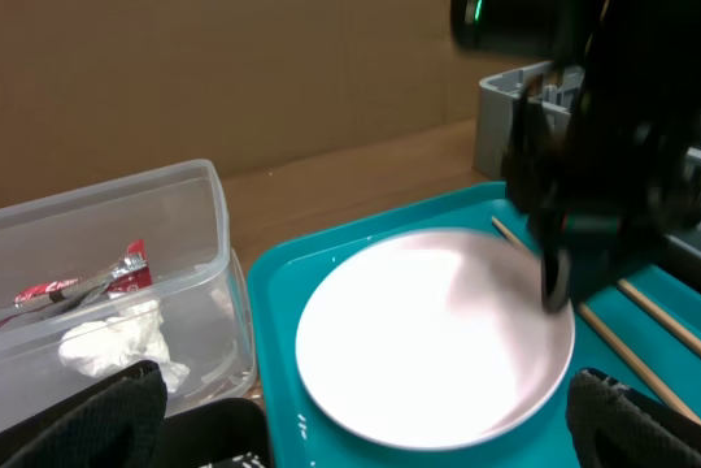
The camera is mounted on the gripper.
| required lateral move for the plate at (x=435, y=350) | Right. |
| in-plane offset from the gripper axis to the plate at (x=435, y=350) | Right: 4.7 cm, down: 13.1 cm. |
